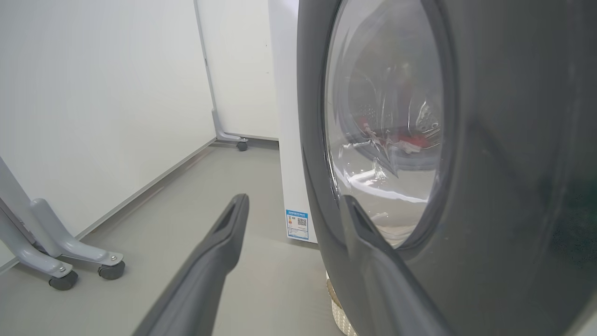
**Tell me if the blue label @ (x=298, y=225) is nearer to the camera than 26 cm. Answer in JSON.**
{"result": false}

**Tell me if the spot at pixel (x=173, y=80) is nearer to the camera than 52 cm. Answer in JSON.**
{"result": false}

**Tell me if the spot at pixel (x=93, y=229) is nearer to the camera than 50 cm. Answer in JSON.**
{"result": false}

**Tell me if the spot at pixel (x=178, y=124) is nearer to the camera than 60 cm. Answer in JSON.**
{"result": false}

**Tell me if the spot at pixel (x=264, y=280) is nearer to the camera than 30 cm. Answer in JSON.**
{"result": false}

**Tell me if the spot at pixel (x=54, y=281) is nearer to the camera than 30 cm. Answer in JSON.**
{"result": false}

